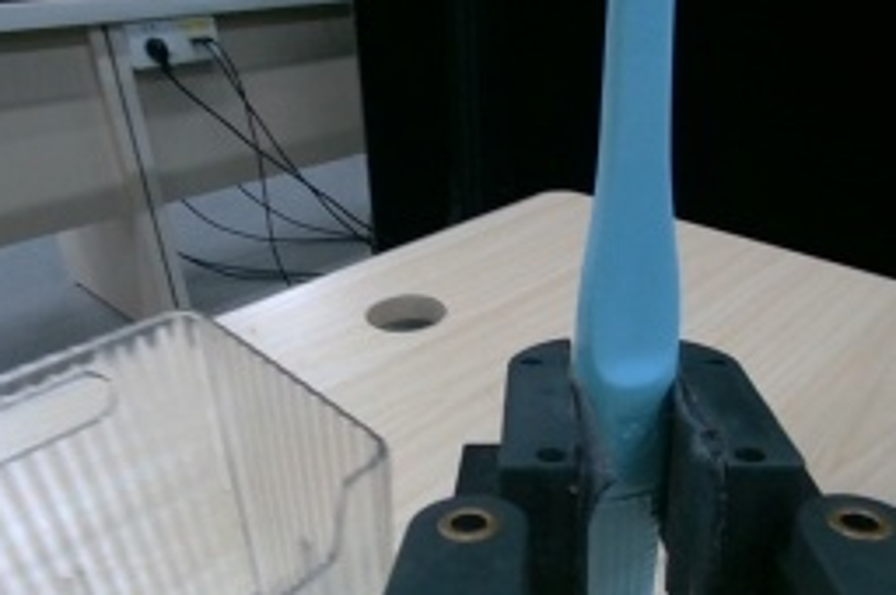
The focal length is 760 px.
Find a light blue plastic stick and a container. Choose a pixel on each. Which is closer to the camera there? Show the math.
Light blue plastic stick: pixel (624, 348), depth ≈ 8.5 cm
Container: pixel (138, 495), depth ≈ 23.0 cm
Depths: 8.5 < 23.0
Closer to the camera: light blue plastic stick
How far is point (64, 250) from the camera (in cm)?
200.2
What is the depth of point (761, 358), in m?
0.425
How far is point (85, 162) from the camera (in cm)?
146.2
